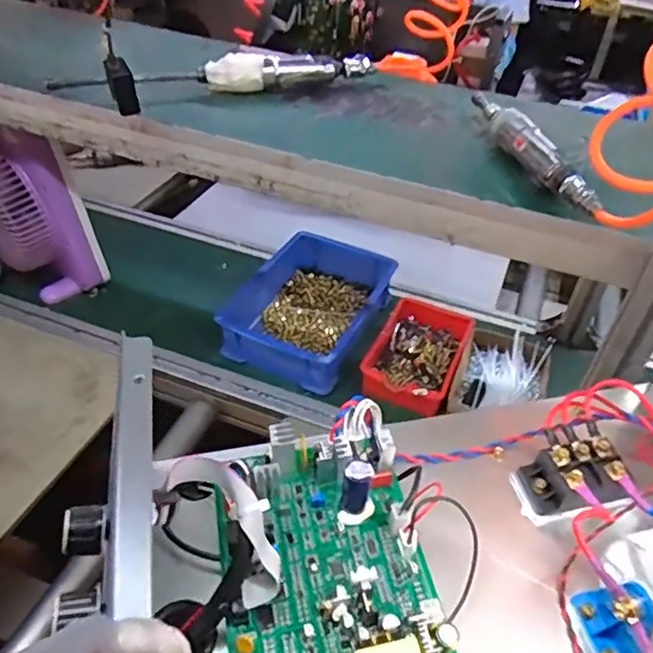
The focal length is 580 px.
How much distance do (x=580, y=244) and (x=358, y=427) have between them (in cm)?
31.4

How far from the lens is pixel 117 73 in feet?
2.055

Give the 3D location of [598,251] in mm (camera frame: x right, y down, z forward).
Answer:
(267, -73, 557)

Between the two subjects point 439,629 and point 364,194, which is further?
point 364,194

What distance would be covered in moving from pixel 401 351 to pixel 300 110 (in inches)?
15.96

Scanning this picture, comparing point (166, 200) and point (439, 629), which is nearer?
point (439, 629)

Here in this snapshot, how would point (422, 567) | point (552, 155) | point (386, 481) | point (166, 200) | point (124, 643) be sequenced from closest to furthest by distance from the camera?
point (124, 643)
point (422, 567)
point (386, 481)
point (552, 155)
point (166, 200)

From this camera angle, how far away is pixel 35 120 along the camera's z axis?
759 mm

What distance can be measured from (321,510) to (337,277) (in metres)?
0.739

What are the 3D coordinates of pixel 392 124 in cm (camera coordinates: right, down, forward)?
(8.2, -25.0, 71.7)

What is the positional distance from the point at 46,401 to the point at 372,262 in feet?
1.920

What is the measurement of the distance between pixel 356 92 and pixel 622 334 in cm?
46.1

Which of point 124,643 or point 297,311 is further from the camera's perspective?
point 297,311

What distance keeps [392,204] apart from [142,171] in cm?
98.0

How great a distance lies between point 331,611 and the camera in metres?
0.328

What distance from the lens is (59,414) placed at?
0.868 meters

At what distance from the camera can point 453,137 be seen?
705mm

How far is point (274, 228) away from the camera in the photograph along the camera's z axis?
129.0 cm

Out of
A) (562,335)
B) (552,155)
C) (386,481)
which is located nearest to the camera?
(386,481)

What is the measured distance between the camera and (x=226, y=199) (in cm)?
131.0

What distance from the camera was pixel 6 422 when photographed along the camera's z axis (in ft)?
2.823

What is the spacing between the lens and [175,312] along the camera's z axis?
102.1 cm

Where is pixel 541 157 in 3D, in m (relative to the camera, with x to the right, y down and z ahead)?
(0.220, -0.172, 0.583)
